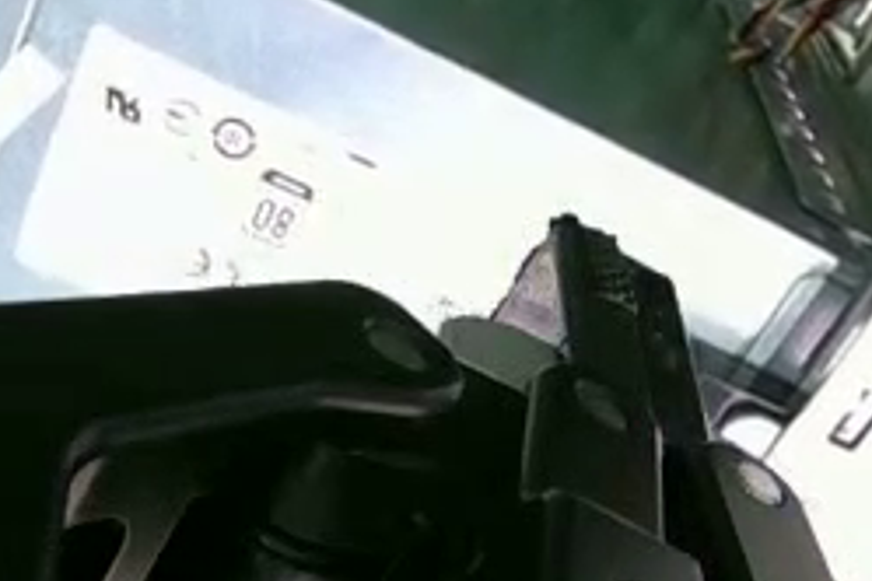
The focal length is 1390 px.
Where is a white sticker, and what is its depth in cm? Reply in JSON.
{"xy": [180, 183], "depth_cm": 21.5}
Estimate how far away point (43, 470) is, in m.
0.084
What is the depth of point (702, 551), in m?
0.115
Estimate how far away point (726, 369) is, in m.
0.224
